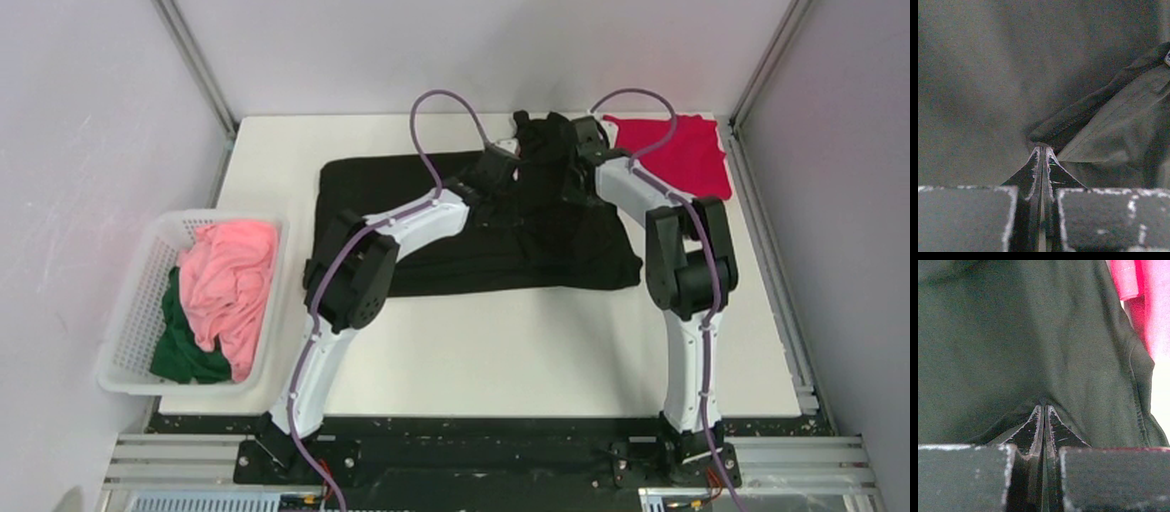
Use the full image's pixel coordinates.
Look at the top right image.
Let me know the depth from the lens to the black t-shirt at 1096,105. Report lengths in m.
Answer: Roughly 0.181 m from the viewpoint.
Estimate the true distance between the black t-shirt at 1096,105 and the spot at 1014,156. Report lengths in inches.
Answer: I get 3.4 in.
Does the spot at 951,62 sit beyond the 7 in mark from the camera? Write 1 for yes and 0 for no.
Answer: 0
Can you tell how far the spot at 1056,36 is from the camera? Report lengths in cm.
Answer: 15.2 cm.
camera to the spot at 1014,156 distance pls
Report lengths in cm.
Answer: Its depth is about 15.5 cm.
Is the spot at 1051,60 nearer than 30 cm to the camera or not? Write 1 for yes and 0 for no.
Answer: 1
